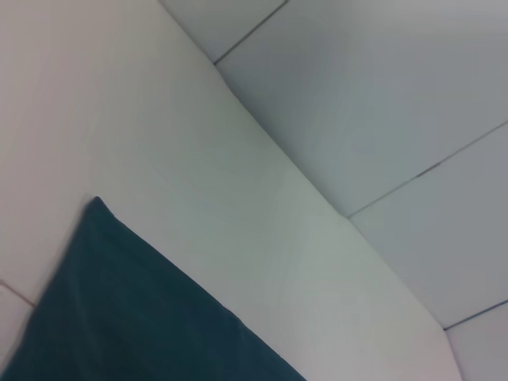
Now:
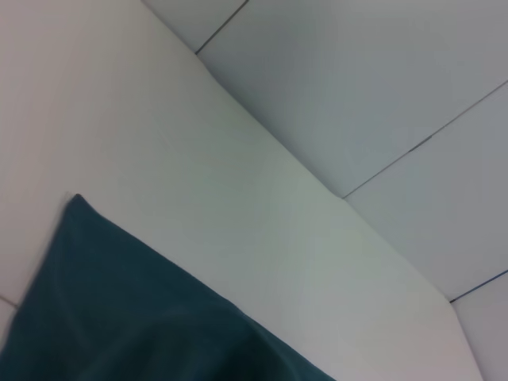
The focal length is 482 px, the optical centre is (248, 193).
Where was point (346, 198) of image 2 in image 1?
[350, 218]
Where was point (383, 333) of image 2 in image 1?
[379, 356]
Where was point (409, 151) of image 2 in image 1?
[416, 176]
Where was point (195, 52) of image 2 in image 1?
[214, 63]
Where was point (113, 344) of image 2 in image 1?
[123, 349]
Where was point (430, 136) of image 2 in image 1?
[438, 163]
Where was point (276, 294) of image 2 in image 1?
[278, 309]
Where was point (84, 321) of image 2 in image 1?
[96, 324]
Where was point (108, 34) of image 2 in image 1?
[132, 39]
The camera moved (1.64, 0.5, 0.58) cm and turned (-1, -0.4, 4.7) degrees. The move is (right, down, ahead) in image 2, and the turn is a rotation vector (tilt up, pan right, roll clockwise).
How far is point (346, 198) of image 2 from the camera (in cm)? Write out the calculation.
In image 1: (350, 218)
Lens distortion: small
With the camera's turn undone = (350, 218) rotated by (1, 0.4, -4.7) degrees = (355, 201)
Parallax in x = 355 - 346 = 9 px, too small to triangulate
Estimated depth ≈ 93.8 cm
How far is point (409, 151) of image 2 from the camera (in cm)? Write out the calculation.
In image 1: (416, 176)
Lens distortion: small
With the camera's turn undone = (416, 176) rotated by (1, 0.4, -4.7) degrees = (418, 154)
Parallax in x = 418 - 409 = 9 px, too small to triangulate
Estimated depth ≈ 86.1 cm
